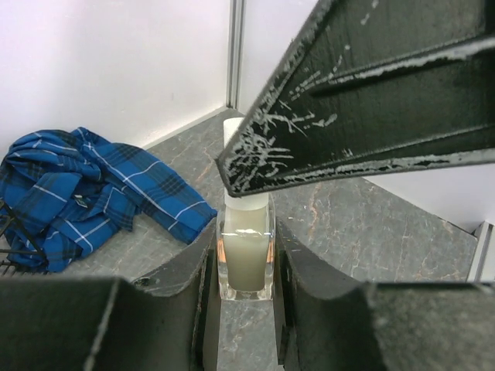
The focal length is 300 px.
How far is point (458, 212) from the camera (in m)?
0.69
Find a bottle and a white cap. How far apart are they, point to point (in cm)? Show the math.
Bottle: pixel (246, 220), depth ≈ 10.7 cm
White cap: pixel (257, 201), depth ≈ 10.7 cm
Offset in the image plane ≈ 0.8 cm
Depth offset = 10.7 − 10.7 = 0.0 cm
Straight-line distance = √(offset in the image plane² + depth offset²) = √(0.8² + 0.0²) = 0.8 cm
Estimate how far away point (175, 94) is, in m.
0.77
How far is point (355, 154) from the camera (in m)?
0.08
